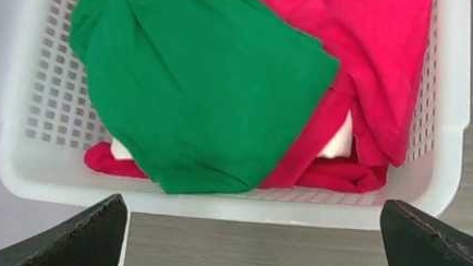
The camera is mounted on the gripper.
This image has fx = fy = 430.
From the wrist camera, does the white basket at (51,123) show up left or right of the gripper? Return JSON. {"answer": "left"}
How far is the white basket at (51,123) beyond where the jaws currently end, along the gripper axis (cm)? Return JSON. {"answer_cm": 18.2}
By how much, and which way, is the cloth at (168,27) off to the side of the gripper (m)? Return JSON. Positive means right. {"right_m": -0.066}
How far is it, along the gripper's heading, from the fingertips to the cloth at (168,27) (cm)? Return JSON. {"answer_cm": 18.5}
